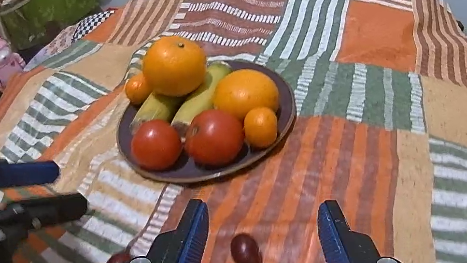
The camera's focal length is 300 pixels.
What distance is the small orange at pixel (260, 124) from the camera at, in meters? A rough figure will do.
About 0.25 m.

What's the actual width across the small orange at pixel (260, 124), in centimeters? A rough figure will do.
About 3 cm.

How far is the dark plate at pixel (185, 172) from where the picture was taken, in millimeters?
About 259 mm.

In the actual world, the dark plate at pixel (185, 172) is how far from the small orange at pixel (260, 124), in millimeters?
About 79 mm.

